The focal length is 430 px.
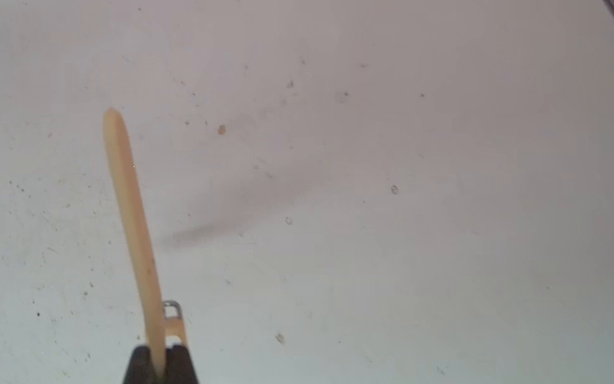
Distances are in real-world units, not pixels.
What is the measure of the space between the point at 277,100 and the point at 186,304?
0.507 feet

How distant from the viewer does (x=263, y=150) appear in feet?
1.050

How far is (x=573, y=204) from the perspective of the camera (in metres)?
0.369

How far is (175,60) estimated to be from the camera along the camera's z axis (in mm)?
315

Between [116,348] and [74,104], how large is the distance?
16.8 centimetres

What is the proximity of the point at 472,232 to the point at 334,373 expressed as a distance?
132 mm

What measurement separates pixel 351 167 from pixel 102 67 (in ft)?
0.668

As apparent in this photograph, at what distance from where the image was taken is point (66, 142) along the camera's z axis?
28.4cm

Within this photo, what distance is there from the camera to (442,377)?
1.062 ft

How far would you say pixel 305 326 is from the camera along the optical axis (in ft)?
1.006

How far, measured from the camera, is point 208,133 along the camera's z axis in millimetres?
312

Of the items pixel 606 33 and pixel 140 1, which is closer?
pixel 140 1

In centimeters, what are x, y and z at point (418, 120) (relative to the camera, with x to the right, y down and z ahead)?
(7.8, -5.2, 35.4)

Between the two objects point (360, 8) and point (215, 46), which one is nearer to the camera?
point (215, 46)

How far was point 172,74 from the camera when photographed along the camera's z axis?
313mm

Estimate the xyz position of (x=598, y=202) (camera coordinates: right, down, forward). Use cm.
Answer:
(19.0, 0.2, 37.3)

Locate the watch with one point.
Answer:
(131, 195)

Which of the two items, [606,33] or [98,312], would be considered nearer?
[98,312]
